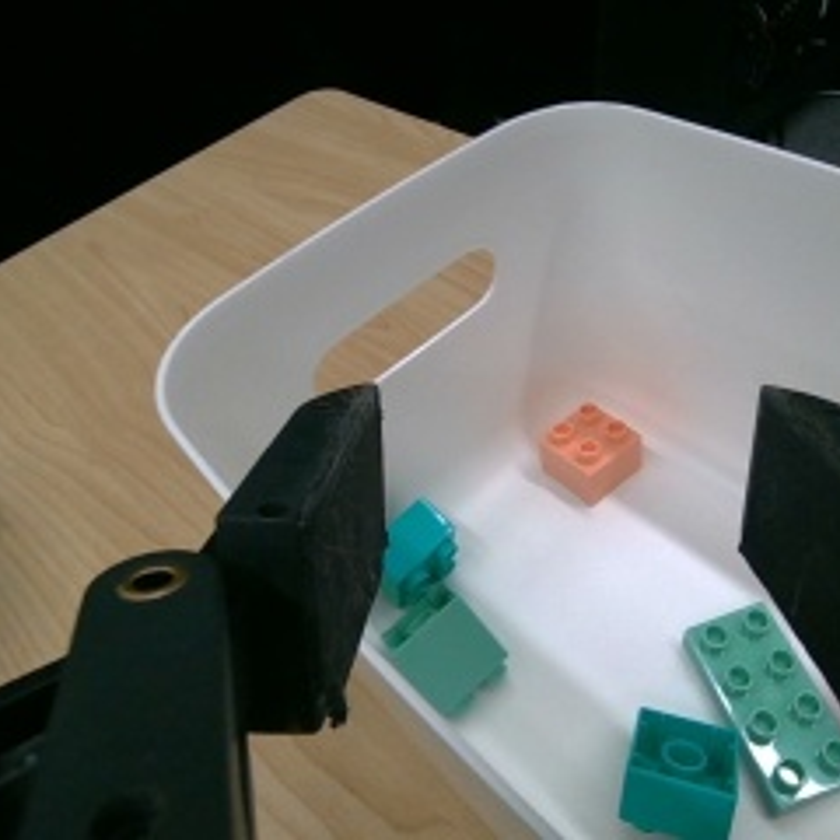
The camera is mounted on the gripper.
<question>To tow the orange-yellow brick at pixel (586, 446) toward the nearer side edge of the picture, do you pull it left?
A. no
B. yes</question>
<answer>A</answer>
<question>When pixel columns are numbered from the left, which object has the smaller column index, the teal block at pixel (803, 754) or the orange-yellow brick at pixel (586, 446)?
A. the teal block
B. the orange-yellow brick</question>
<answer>B</answer>
